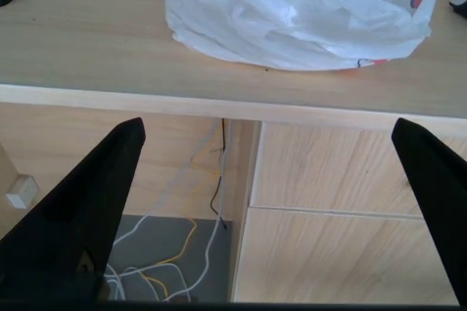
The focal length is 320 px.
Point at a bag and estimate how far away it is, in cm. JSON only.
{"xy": [290, 14], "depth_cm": 23.1}
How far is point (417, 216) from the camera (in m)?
0.384
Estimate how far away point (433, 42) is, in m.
0.383
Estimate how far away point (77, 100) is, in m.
0.271
